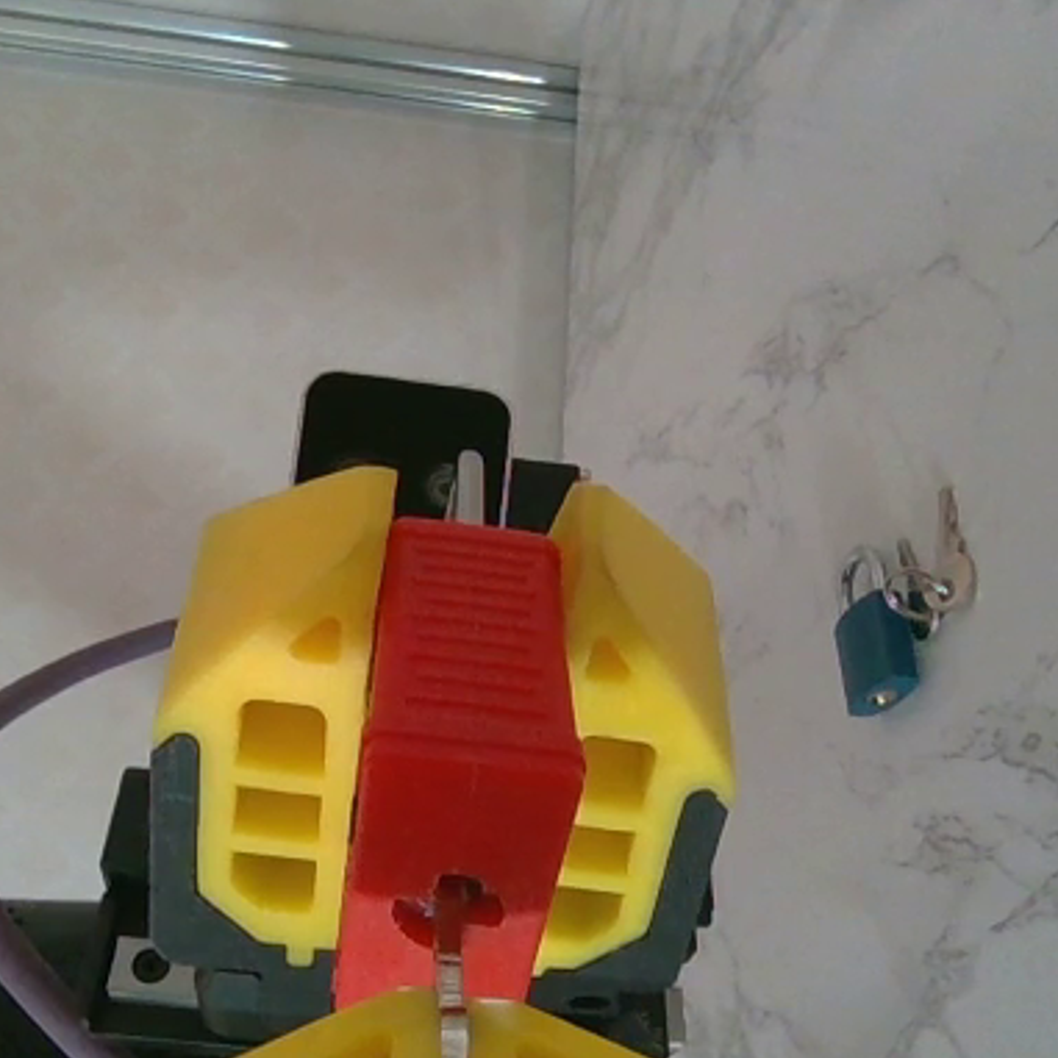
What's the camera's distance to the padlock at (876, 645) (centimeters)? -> 26.8 centimeters
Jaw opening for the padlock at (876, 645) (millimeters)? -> 19 millimeters
